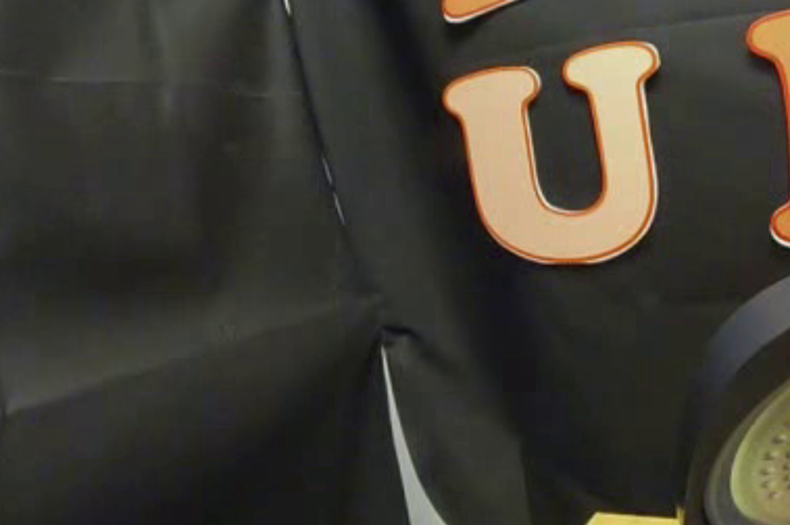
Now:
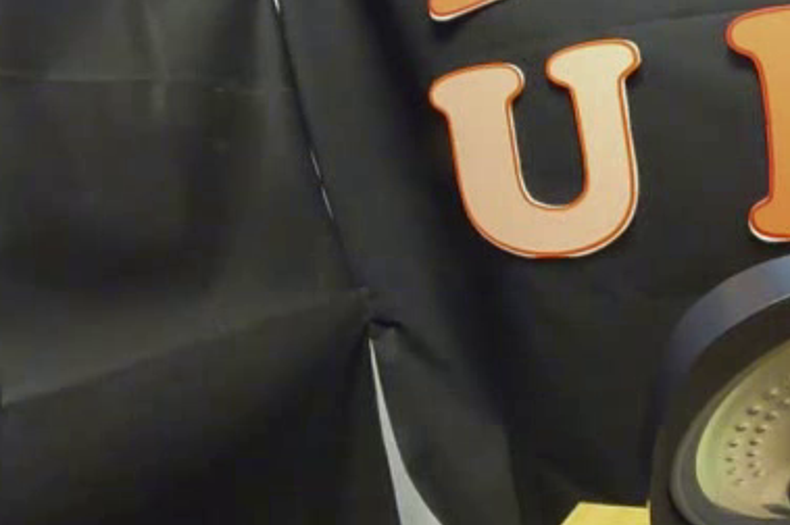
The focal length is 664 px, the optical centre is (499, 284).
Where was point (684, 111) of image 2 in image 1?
[704, 114]
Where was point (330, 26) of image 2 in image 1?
[342, 28]
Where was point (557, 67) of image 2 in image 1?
[574, 70]
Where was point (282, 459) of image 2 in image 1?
[293, 468]
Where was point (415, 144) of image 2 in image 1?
[429, 149]
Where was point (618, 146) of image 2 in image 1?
[636, 150]
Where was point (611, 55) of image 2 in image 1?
[630, 57]
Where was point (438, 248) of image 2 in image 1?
[452, 255]
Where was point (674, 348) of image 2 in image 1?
[712, 358]
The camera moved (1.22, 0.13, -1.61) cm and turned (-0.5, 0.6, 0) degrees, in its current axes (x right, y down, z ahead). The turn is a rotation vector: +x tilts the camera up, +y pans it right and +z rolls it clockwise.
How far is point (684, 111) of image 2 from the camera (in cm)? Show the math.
Match in image 1: (704, 114)
Lens distortion: too large to triangulate
Depth ≈ 77.5 cm
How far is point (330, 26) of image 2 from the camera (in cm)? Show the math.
Match in image 1: (342, 28)
Lens distortion: too large to triangulate
Depth ≈ 101.9 cm
